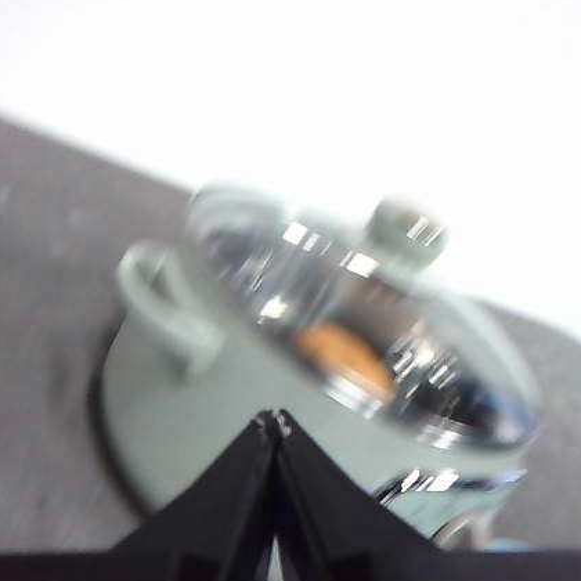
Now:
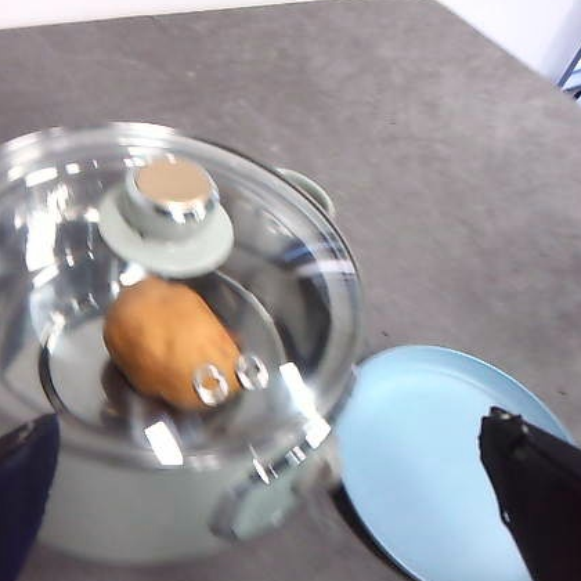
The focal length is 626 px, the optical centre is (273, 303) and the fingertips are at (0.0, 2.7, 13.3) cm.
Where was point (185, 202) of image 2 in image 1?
[426, 220]
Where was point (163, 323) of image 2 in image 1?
[344, 351]
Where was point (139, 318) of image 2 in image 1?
[325, 339]
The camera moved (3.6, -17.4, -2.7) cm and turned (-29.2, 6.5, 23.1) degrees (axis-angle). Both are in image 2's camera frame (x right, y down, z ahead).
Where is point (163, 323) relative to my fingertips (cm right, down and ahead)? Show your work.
Same point in image 1: (344, 351)
Lens distortion: small
Without the rotation = (344, 351) rotated by (29.2, -6.5, -23.1) degrees = (222, 2)
Shift in y = 2 - 323 = -321 px
Pixels from centre = 2 - 303 = -301 px
Depth = (focal length · move down - pixels from centre · move ahead) / shift = (626 · (-17.4) - (-301) · (-2.7)) / (-321) = (-10892.4 - 812.7) / (-321) = -11705.1 / (-321) = 36.5 cm
Right of the camera = (x - centre x) · depth / focal length = (163 - 273) · 36.5 / 626 = -6.4 cm
Down from the camera = (y - centre y) · depth / focal length = (323 - 303) · 36.5 / 626 = 1.2 cm
From the fingertips = (right, down, depth) - fingertips = (-6.4, 1.2, 36.5) - (0.0, 2.7, 13.3) = (-6.4, -1.5, 23.2) cm
If I closed now, would that point be between the fingertips? no
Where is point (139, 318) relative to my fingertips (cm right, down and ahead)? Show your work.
Same point in image 1: (325, 339)
Lens distortion: small
Without the rotation = (325, 339) rotated by (29.2, -6.5, -23.1) degrees = (197, -3)
Shift in y = -3 - 318 = -321 px
Pixels from centre = -3 - 303 = -306 px
Depth = (focal length · move down - pixels from centre · move ahead) / shift = (626 · (-17.4) - (-306) · (-2.7)) / (-321) = (-10892.4 - 826.2) / (-321) = -11718.6 / (-321) = 36.5 cm
Right of the camera = (x - centre x) · depth / focal length = (139 - 273) · 36.5 / 626 = -7.8 cm
Down from the camera = (y - centre y) · depth / focal length = (318 - 303) · 36.5 / 626 = 0.9 cm
From the fingertips = (right, down, depth) - fingertips = (-7.8, 0.9, 36.5) - (0.0, 2.7, 13.3) = (-7.8, -1.8, 23.2) cm
If I closed now, would that point be between the fingertips? no
